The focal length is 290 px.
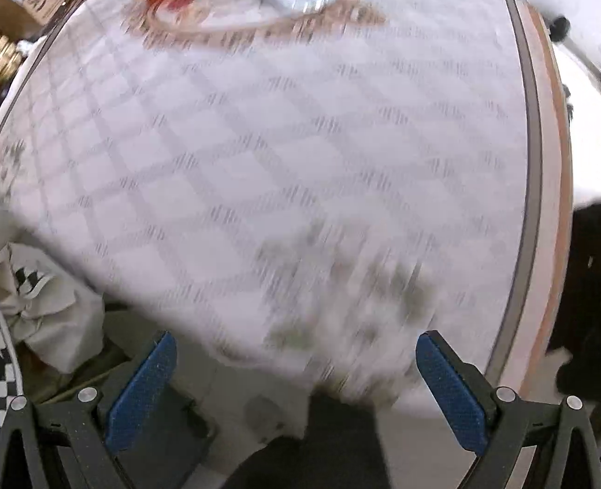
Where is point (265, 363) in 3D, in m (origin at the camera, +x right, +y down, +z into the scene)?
(-0.025, 0.087, 0.196)

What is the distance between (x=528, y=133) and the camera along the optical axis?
204 millimetres

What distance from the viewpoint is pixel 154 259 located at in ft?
0.676

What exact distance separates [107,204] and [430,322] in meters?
0.287

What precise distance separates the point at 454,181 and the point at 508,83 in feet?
0.521

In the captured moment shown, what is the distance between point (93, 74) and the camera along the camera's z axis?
231mm

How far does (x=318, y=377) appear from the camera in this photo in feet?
0.636

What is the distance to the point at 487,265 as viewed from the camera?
19.7cm

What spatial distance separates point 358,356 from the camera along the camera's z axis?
0.194 m

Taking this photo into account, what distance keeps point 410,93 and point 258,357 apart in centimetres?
24.9

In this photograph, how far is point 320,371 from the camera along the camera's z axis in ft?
0.637

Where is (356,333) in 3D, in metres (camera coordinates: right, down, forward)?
(0.040, 0.064, 0.196)

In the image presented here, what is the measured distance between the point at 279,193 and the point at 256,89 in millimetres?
97

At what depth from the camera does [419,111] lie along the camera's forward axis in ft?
0.688

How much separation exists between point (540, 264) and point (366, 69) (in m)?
0.237

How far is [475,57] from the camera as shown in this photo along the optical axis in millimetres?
213

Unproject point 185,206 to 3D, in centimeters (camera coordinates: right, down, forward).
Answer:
(-9.0, -3.0, 20.9)

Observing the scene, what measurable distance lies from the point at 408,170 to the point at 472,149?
6.9cm
